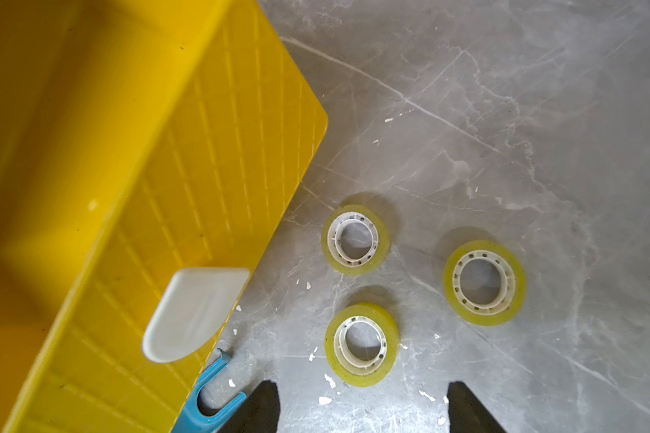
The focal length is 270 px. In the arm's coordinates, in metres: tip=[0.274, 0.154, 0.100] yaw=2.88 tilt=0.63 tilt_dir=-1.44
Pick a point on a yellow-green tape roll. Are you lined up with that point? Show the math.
Yellow-green tape roll: pixel (361, 373)
Where the gripper would land if it went straight down: (393, 343)
Error right in the picture ≈ -0.022 m
Error up in the picture ≈ -0.019 m
Picture right, in the arm's axes = (cos(yaw), sin(yaw)) = (cos(2.88), sin(2.88)) = (-0.966, 0.259)
Picture up, in the arm's axes = (-sin(yaw), cos(yaw)) = (-0.259, -0.966)
Move = error right × picture right + error up × picture up = -0.022 × (-0.966, 0.259) + (-0.019) × (-0.259, -0.966) = (0.026, 0.013) m
Goal = tip + move = (0.274, 0.154) + (0.026, 0.013) = (0.300, 0.167) m
Length of the move = √(0.026² + 0.013²) = 0.029 m
Lined up (within 0.02 m)? 0.029 ≥ 0.02, so no
